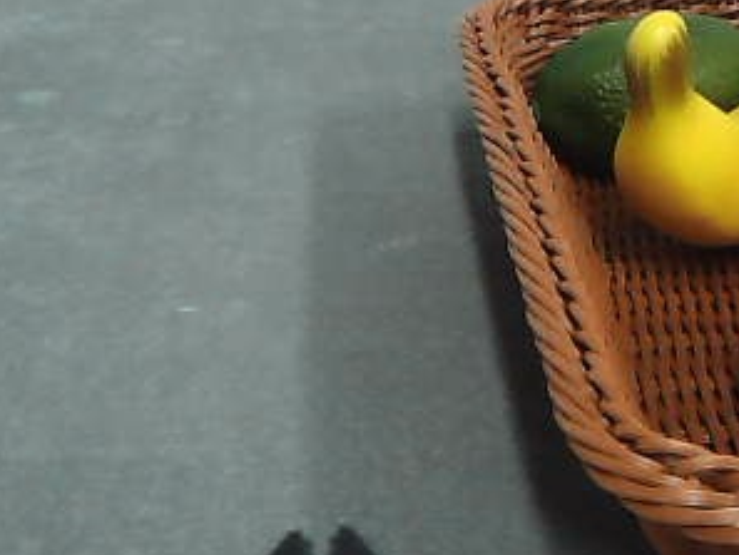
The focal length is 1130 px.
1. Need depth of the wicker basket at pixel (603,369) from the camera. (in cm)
roughly 23.8 centimetres
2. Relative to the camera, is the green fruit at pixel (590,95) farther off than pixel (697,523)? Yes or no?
yes
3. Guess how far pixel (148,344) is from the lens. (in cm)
roughly 35.7 centimetres
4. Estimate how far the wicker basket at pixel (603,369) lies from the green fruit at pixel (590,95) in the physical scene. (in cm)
roughly 18.0 centimetres
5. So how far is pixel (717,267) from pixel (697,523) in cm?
roughly 17.3 centimetres
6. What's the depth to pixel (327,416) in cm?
roughly 32.4 centimetres
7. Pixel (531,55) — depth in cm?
roughly 43.3 centimetres
